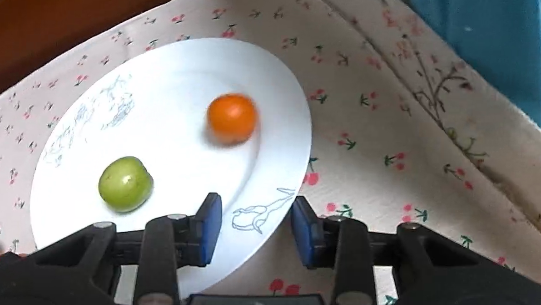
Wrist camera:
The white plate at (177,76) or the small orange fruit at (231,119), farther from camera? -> the white plate
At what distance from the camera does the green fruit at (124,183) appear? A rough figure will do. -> roughly 17 centimetres
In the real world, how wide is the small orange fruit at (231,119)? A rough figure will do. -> roughly 3 centimetres
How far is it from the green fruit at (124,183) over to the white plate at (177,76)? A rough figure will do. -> roughly 9 centimetres
